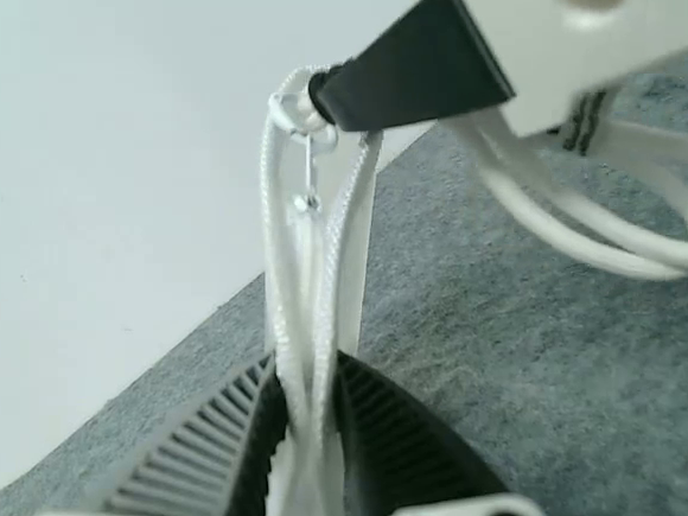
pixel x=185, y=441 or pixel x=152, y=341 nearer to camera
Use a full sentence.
The nearer to the camera, of pixel x=185, y=441 and pixel x=152, y=341, is pixel x=185, y=441.

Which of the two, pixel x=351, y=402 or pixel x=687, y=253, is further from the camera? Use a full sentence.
In terms of distance to the camera, between pixel x=351, y=402 and pixel x=687, y=253 the larger belongs to pixel x=687, y=253.

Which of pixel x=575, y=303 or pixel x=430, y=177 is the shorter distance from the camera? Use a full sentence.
For pixel x=575, y=303 versus pixel x=430, y=177, closer to the camera is pixel x=575, y=303.

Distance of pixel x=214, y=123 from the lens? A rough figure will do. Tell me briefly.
Pixel x=214, y=123 has a depth from the camera of 0.44 metres.

